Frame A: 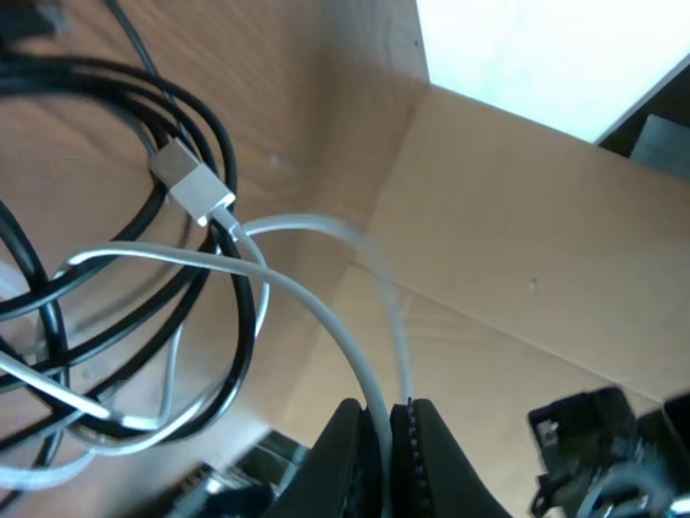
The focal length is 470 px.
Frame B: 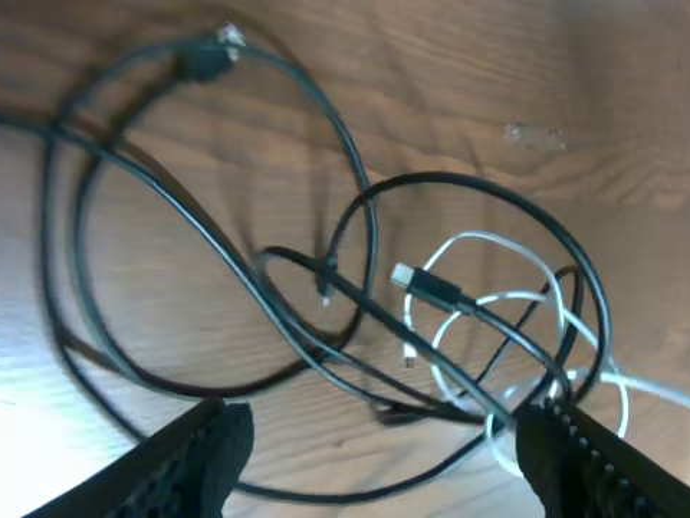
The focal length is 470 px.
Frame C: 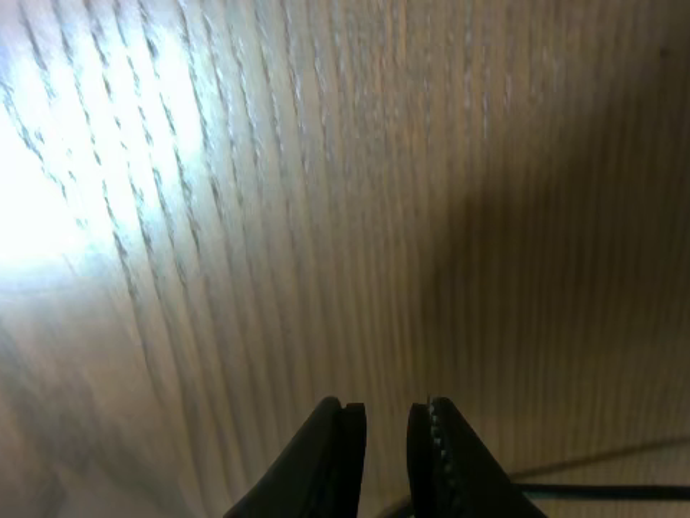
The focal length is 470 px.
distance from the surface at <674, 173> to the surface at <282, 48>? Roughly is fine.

10 centimetres

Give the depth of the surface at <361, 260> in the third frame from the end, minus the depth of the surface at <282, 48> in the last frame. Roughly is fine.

89 centimetres

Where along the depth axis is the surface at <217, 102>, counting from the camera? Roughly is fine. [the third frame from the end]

36 centimetres

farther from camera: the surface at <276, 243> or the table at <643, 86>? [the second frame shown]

the table at <643, 86>

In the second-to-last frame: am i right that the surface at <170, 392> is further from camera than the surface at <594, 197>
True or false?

false

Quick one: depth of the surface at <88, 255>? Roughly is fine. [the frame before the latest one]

20 centimetres

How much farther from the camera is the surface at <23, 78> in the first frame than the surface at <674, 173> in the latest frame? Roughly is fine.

11 centimetres

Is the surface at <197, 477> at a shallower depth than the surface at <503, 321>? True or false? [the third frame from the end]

true

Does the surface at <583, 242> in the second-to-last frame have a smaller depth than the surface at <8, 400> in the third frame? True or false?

false

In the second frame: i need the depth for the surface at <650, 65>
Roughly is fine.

45 centimetres

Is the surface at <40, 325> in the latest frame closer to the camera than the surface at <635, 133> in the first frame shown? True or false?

true

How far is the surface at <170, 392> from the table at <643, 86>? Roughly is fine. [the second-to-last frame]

51 centimetres

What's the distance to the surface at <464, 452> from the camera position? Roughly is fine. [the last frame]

7 centimetres

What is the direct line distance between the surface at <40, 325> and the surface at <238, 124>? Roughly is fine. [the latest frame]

9 centimetres

